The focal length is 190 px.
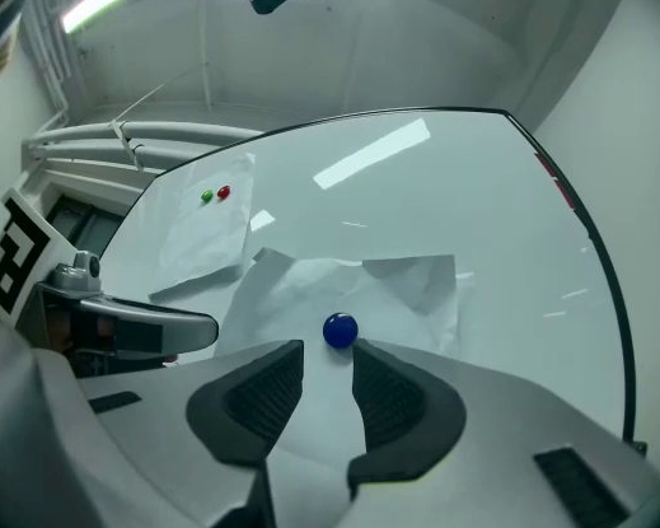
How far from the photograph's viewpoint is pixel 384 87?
4.142ft

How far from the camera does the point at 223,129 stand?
71.8cm

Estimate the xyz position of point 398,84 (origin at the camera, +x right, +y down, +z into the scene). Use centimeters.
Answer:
(61.1, -155.6, 121.5)

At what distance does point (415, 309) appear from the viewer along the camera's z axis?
0.152 metres

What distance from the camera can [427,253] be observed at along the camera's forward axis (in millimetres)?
173

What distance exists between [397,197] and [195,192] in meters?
0.438

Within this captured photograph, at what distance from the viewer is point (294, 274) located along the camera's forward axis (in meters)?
0.200

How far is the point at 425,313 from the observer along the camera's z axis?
148mm

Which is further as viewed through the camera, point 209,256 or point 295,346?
point 209,256

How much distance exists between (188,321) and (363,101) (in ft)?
6.749

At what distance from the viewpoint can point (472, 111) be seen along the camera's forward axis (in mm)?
282

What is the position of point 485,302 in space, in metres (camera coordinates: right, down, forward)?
(0.132, 0.035, 0.138)

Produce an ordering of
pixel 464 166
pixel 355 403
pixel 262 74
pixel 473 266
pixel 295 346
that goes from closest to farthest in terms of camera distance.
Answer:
1. pixel 295 346
2. pixel 355 403
3. pixel 473 266
4. pixel 464 166
5. pixel 262 74

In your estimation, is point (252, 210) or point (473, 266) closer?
point (473, 266)

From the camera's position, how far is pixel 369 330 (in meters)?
0.154

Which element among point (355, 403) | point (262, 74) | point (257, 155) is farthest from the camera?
point (262, 74)

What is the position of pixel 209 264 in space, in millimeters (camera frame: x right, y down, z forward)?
(-164, 2, 236)

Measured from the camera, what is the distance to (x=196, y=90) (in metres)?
1.295

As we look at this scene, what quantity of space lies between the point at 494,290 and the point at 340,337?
140mm

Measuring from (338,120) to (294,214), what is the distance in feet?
0.969

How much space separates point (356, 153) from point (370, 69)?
5.673 ft

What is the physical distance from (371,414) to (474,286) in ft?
0.438

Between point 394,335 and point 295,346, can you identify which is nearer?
point 295,346
